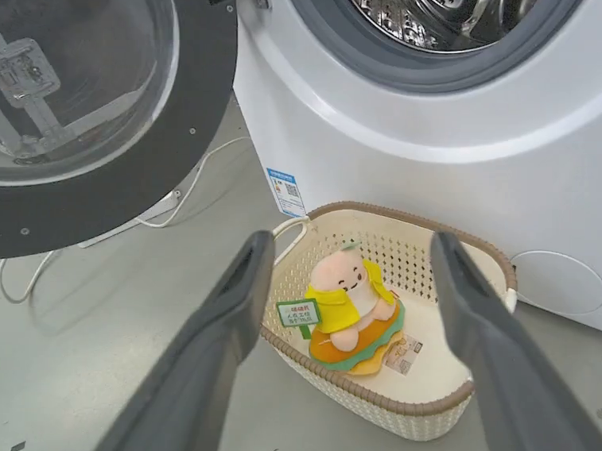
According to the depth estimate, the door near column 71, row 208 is 470 millimeters from the camera.
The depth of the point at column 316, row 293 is 474 millimeters.
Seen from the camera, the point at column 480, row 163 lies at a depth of 407 millimeters.
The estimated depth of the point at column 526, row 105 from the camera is 355 millimeters.
